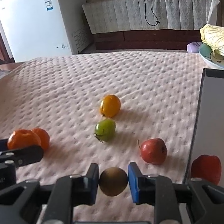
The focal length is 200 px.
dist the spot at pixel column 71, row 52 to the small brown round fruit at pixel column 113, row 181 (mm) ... 1859
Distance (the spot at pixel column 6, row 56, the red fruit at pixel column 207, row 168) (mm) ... 2527
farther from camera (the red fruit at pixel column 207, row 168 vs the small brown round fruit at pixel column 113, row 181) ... red fruit
